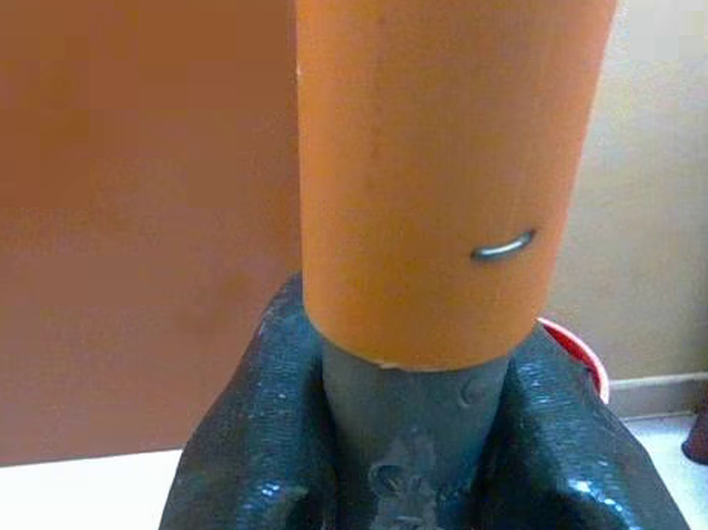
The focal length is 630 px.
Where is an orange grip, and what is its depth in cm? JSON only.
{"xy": [452, 31], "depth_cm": 5.1}
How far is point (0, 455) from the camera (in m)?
0.964
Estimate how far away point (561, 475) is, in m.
0.058
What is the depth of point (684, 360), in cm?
100.1
